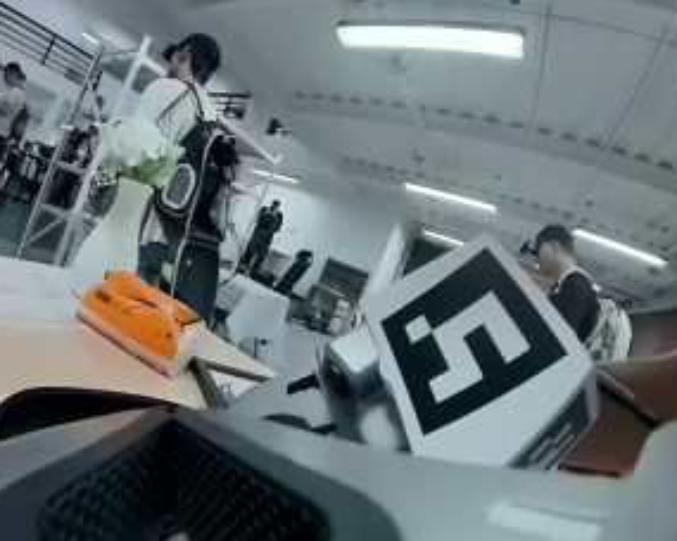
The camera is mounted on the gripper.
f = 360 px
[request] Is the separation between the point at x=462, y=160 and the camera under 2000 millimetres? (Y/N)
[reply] N.
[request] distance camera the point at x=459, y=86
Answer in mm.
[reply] The point at x=459, y=86 sits about 3269 millimetres away.
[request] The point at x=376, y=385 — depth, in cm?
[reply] 15.5 centimetres from the camera.
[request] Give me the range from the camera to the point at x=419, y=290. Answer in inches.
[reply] Roughly 6.2 inches.
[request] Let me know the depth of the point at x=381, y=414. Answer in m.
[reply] I'd estimate 0.151 metres.
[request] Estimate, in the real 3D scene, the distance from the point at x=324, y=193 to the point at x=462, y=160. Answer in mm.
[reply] It comes to 1936 millimetres.
